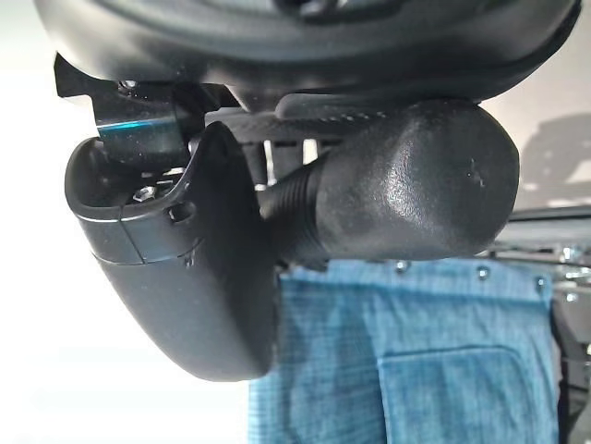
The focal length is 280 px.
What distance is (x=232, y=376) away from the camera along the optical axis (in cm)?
8.1

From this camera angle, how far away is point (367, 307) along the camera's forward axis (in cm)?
19.4

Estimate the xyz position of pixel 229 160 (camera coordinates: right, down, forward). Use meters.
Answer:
(-0.015, -0.016, 0.063)

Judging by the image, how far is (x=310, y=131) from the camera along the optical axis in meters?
0.08

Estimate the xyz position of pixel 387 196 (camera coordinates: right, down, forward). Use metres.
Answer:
(0.019, -0.007, 0.057)

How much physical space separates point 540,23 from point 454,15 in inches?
0.66

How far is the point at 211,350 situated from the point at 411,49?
8.0 cm

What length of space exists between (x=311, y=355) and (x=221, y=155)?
13.7 cm

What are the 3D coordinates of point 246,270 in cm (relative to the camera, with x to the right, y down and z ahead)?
(-1.3, 1.0, 7.1)

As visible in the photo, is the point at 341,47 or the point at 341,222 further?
the point at 341,222

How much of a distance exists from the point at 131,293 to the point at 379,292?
0.17 meters

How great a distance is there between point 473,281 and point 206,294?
0.25 metres

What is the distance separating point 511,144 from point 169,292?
8.5 cm

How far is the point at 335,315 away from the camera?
179 mm

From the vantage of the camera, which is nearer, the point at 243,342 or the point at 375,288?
the point at 243,342

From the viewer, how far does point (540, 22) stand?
0.05 m

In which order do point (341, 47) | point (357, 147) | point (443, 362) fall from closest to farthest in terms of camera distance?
1. point (341, 47)
2. point (357, 147)
3. point (443, 362)

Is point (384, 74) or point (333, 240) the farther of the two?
point (333, 240)

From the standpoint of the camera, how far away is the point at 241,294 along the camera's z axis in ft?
0.23

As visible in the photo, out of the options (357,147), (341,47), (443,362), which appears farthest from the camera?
(443,362)

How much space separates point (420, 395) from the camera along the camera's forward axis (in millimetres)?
189

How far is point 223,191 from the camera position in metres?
0.06

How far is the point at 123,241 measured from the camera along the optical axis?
0.05 metres
